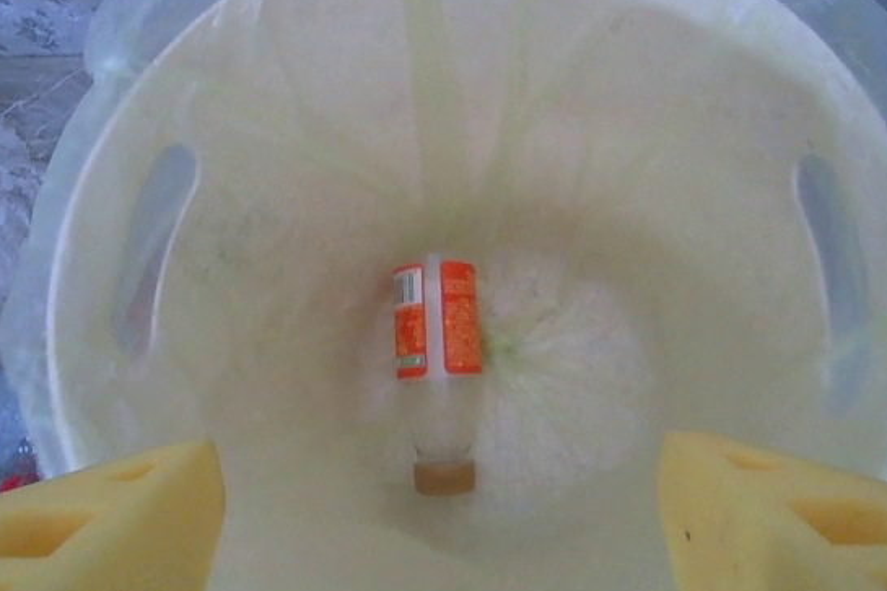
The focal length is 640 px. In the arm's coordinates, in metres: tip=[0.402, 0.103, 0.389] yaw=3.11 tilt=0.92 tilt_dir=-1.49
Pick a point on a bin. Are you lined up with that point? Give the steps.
Bin: at (886, 324)
Where the gripper would land if lowered vertically: (520, 525)
Offset right in the image ≈ 0.113 m
Offset up in the image ≈ 0.043 m
Image right, in the arm's axes = (cos(yaw), sin(yaw)) = (cos(3.11), sin(3.11)) = (-1.000, 0.032)
Image up, in the arm's axes = (-sin(yaw), cos(yaw)) = (-0.032, -1.000)
Move = offset right × image right + offset up × image up = 0.113 × (-1.000, 0.032) + 0.043 × (-0.032, -1.000) = (-0.114, -0.039) m
Goal = tip + move = (0.402, 0.103) + (-0.114, -0.039) = (0.288, 0.064) m
Distance to move = √((-0.114)² + (-0.039)²) = 0.120 m
Lined up (within 0.02 m)? 0.120 ≥ 0.02, so no
